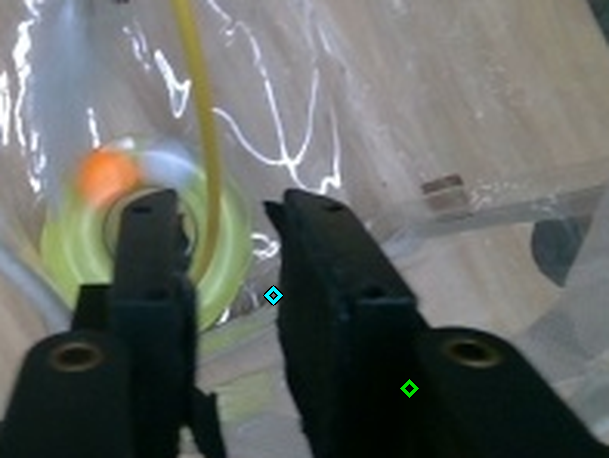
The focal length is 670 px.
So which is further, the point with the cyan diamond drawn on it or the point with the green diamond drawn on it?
The point with the cyan diamond drawn on it
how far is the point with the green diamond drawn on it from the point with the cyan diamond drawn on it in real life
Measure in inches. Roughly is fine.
10 inches
